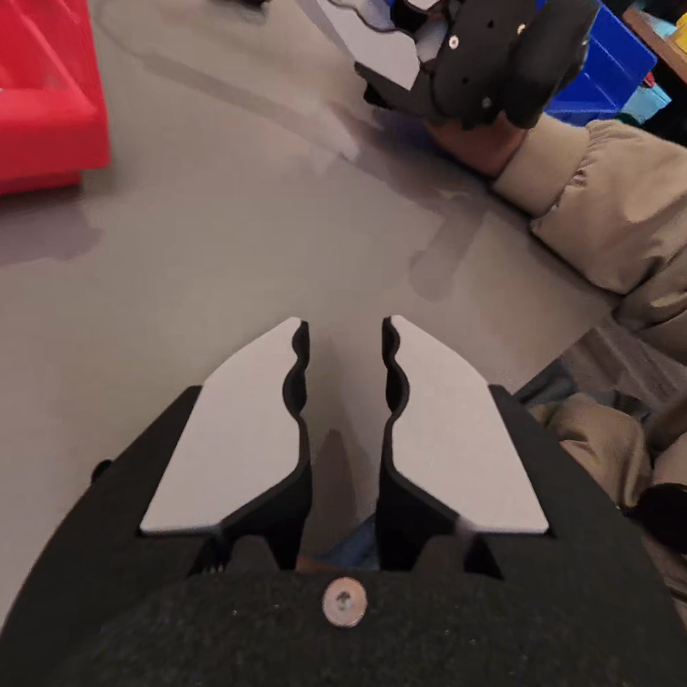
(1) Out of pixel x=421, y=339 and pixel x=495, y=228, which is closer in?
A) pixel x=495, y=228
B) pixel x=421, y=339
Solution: B
